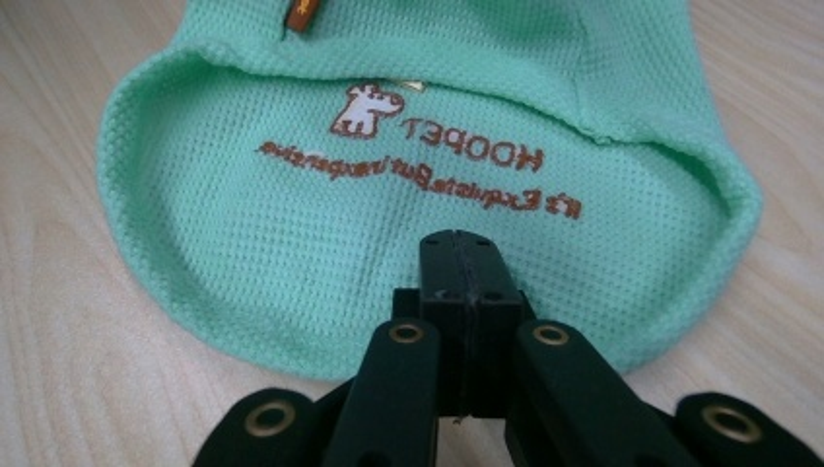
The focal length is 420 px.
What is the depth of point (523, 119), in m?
0.114
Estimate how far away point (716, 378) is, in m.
0.102
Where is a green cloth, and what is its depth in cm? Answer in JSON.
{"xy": [284, 168], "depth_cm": 10.7}
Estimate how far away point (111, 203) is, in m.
0.098
